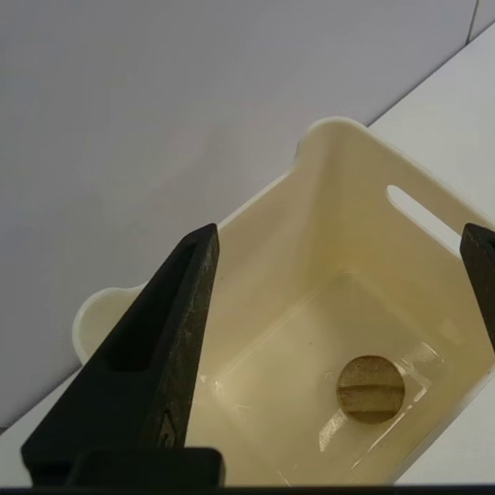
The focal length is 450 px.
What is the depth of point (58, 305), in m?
0.21
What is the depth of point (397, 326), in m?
0.26
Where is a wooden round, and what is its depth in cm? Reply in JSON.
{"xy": [372, 382], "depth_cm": 25.0}
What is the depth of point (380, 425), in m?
0.24
